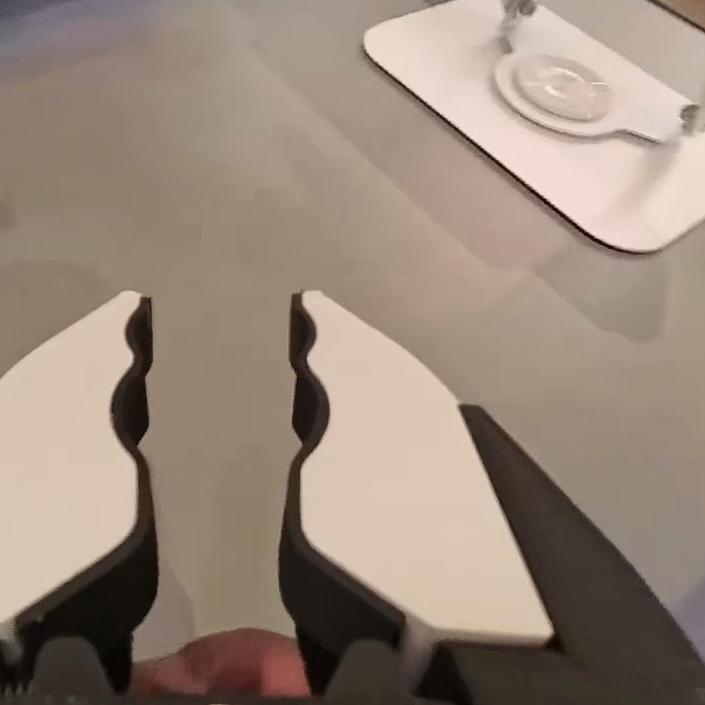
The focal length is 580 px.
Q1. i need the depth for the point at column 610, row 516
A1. ~0.256 meters

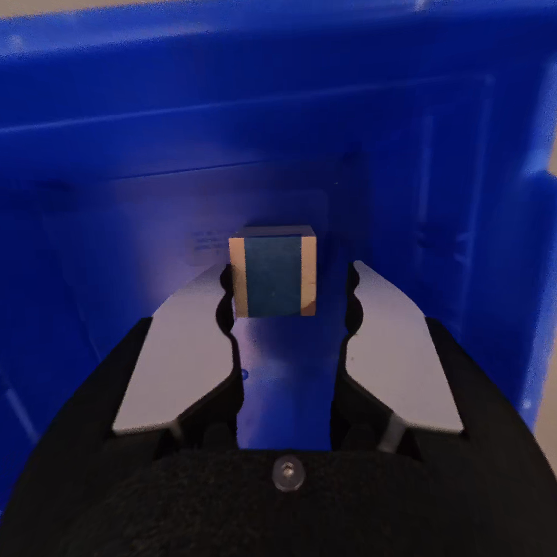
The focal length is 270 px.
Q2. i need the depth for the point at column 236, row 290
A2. ~0.126 meters

